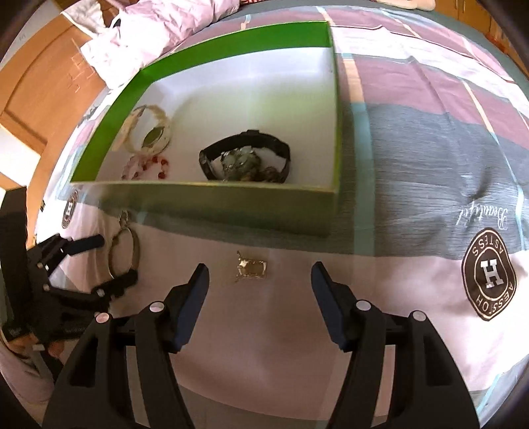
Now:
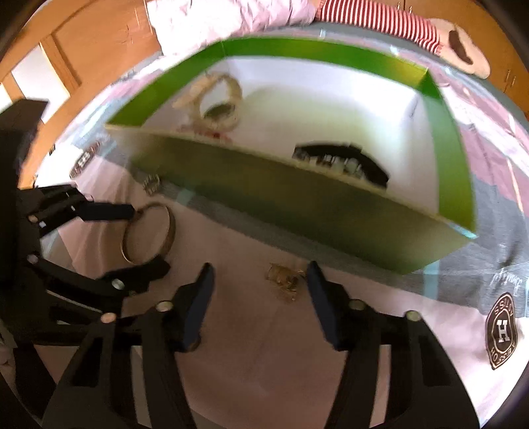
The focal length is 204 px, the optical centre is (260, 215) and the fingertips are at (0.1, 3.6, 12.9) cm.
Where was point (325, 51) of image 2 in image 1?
[242, 41]
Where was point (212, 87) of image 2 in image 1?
[135, 123]
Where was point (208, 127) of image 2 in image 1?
[146, 154]
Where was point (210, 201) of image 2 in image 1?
[160, 215]
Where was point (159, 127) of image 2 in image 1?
[110, 171]
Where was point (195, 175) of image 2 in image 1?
[146, 200]
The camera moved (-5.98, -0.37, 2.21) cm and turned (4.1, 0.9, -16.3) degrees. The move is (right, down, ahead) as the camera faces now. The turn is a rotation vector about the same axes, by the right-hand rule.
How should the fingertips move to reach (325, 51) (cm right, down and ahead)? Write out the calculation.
Same point in image 1: (242, 41)
Lens distortion: too large to triangulate
Estimated depth ≈ 16.7 cm
Right of the camera ≈ 7.4 cm
Down from the camera ≈ -18.7 cm
Offset = (right, down, depth) - fingertips = (7.4, -18.7, 16.7) - (0.1, 3.6, 12.9) = (7.3, -22.3, 3.8) cm
Between the fingers? no
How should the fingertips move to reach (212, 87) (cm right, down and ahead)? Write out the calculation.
Same point in image 1: (135, 123)
Lens distortion: too large to triangulate
Estimated depth ≈ 15.6 cm
Right of the camera ≈ -4.5 cm
Down from the camera ≈ -11.6 cm
Offset = (right, down, depth) - fingertips = (-4.5, -11.6, 15.6) - (0.1, 3.6, 12.9) = (-4.6, -15.2, 2.7) cm
Between the fingers? no
